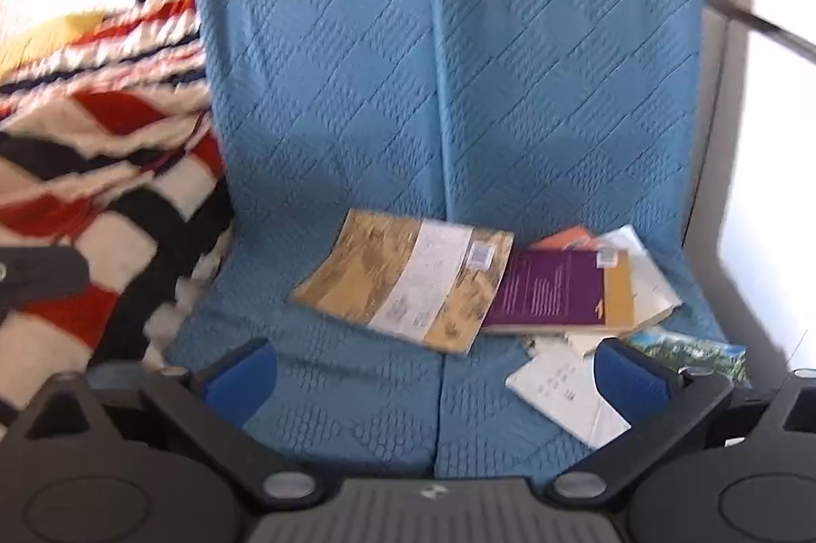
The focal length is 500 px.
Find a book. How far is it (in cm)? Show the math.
Position in the image: (419, 279)
Opposite edges: (382, 332), (418, 219)
Span in the image = √((418 - 382)² + (332 - 219)²) = 119 px
Real span ≈ 16.3 cm
Distance from the camera = focal length × real span / span in the image = 500 × 16.3 / 119 = 68.5 cm
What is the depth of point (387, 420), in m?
0.55
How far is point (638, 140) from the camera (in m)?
0.58
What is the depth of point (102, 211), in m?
0.57
